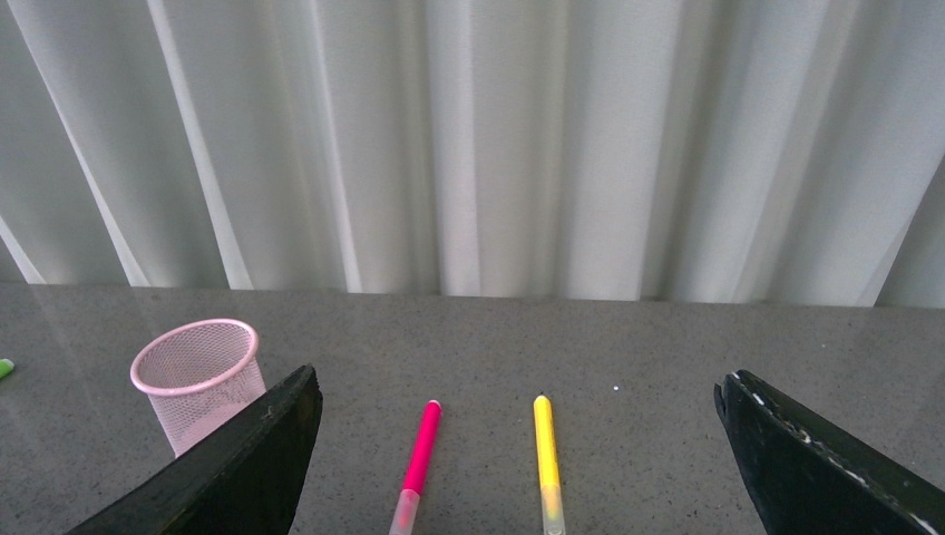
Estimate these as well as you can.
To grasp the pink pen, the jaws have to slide left.
